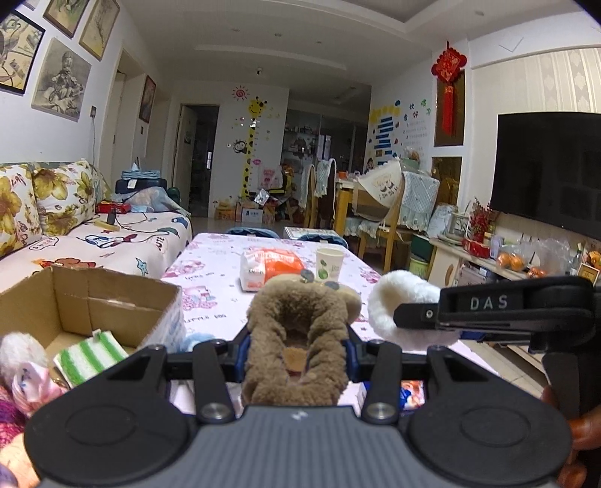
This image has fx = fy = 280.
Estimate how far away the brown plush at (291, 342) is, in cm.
11.1
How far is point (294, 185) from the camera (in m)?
3.825
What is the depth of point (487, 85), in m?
1.236
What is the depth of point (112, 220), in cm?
112.5
